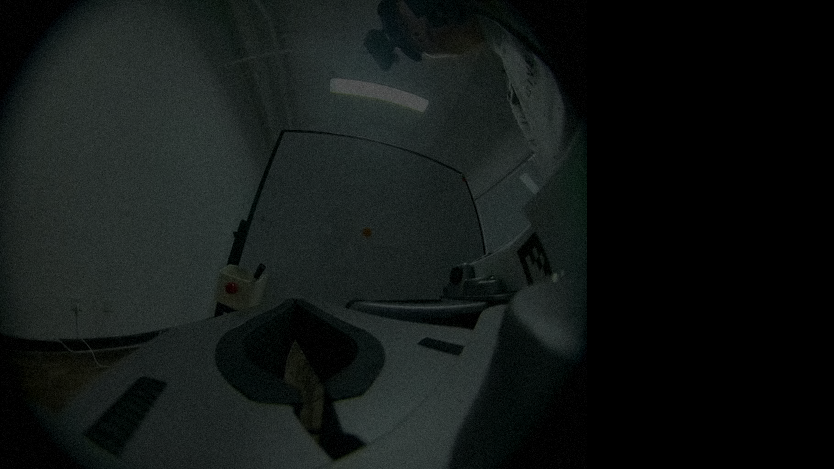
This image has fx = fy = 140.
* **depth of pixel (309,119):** 2.288 m
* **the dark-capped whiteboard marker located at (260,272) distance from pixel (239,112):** 2.506 m
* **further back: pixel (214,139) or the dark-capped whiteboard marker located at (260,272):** pixel (214,139)
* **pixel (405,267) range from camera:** 0.449 m
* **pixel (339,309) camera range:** 0.087 m
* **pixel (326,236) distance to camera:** 0.503 m
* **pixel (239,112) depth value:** 1.657 m
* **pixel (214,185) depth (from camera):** 1.632 m
